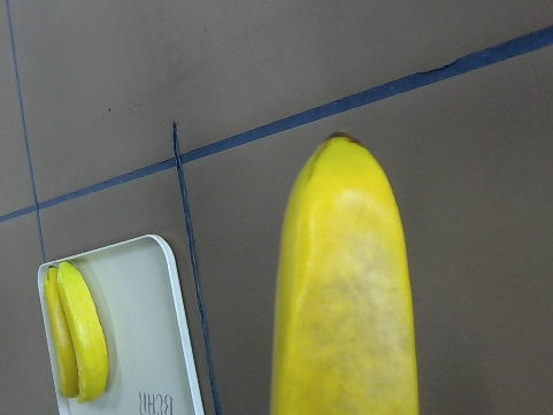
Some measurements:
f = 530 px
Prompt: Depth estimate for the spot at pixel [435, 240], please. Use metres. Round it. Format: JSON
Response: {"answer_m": 0.35}

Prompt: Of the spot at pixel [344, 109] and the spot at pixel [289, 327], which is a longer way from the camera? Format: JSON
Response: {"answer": "spot at pixel [344, 109]"}

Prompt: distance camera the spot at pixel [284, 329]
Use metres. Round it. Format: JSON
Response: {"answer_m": 0.14}

